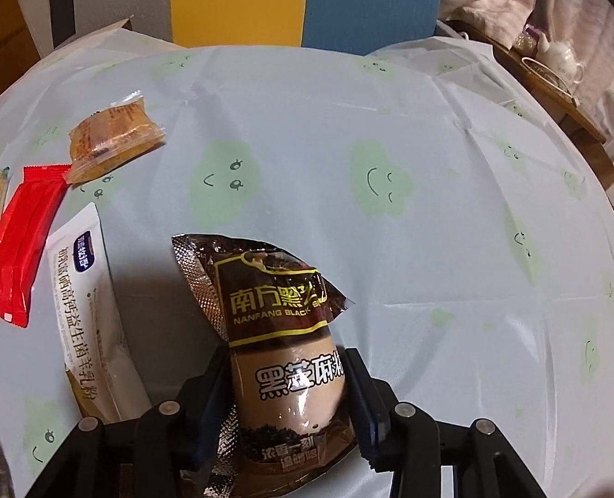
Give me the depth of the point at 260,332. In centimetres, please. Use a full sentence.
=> The point at 260,332 lies at roughly 8.4 centimetres from the camera.
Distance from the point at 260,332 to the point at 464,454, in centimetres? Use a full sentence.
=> The point at 464,454 and the point at 260,332 sit about 7.5 centimetres from each other.
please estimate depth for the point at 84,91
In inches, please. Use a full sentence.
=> The point at 84,91 lies at roughly 8.3 inches from the camera.
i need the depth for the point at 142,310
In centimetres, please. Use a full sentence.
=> The z-distance from the camera to the point at 142,310 is 11.6 centimetres.
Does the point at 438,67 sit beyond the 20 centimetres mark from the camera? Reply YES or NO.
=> YES
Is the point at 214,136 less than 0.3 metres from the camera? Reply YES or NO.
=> YES
